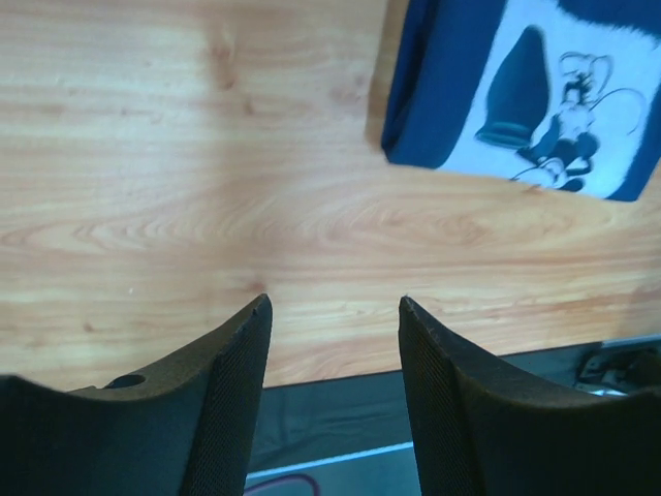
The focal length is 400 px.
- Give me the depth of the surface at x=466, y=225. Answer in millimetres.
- About 363 mm
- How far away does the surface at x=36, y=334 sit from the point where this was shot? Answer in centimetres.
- About 30 cm
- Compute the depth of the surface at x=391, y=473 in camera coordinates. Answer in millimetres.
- About 512 mm
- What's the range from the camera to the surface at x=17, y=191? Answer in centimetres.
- About 25 cm
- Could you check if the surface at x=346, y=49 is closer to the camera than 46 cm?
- Yes
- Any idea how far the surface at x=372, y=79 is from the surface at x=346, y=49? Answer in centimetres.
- About 3 cm
